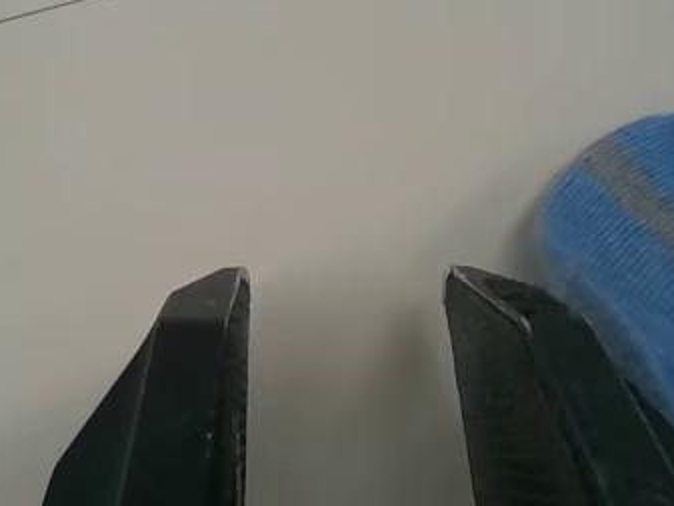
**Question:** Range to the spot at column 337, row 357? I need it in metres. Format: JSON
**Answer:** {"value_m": 0.11}

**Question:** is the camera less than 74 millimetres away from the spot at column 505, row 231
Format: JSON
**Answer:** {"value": false}

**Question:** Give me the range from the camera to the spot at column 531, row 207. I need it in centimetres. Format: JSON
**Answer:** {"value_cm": 13}

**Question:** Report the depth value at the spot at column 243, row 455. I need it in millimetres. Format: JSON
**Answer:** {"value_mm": 79}

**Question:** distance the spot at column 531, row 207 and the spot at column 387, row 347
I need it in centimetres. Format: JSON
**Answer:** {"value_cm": 4}

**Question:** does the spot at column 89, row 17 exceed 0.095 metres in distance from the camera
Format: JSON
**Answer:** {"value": true}

